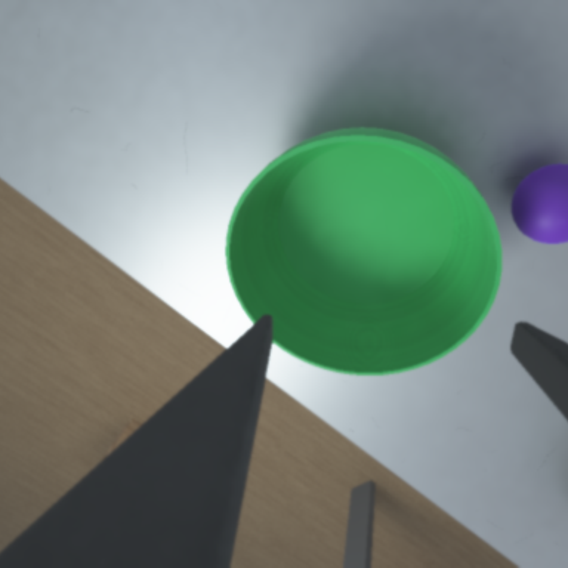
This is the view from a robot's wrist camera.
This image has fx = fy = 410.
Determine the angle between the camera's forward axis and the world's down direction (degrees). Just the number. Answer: 35
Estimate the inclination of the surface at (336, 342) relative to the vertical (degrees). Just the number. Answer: 10
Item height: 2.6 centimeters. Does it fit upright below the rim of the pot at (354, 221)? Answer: Yes
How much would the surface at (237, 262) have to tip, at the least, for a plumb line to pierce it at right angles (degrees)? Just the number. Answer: 86
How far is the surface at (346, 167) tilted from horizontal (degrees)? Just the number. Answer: 0
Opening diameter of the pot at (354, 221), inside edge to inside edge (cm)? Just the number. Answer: 14.4
